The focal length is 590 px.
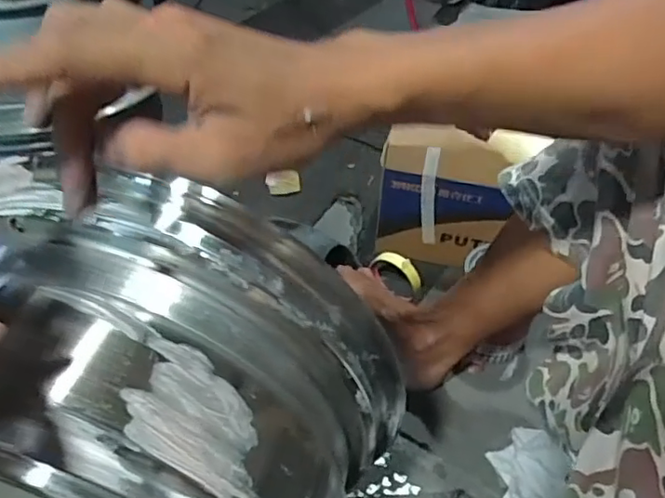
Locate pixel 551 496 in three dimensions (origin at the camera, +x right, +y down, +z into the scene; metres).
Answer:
(0.240, 0.270, 0.645)

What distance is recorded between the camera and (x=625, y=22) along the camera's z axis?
0.965 ft

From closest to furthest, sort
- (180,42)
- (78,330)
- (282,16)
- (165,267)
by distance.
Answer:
(180,42) < (78,330) < (165,267) < (282,16)

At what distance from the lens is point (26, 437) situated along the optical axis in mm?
271

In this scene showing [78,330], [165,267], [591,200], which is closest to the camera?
[78,330]

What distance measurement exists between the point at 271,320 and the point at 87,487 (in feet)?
0.513

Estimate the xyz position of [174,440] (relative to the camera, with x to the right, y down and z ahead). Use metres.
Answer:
(-0.081, 0.098, 0.302)

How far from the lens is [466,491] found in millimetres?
687

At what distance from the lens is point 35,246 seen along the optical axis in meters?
0.374

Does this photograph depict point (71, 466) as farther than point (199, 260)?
No

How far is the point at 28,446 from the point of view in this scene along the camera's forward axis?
268 millimetres

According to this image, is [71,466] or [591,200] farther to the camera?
[591,200]

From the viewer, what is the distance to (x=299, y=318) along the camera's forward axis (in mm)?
391

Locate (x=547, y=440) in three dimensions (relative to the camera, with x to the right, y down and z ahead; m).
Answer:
(0.257, 0.229, 0.706)

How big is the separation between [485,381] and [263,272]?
0.503 meters

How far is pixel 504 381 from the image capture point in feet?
2.610

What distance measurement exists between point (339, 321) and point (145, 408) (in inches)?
6.14

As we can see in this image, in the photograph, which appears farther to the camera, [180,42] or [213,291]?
[213,291]

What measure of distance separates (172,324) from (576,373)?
1.384ft

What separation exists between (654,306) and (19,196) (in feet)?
1.410

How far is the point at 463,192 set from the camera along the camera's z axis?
821mm

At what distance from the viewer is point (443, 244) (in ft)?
2.992

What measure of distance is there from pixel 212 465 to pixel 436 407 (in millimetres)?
495
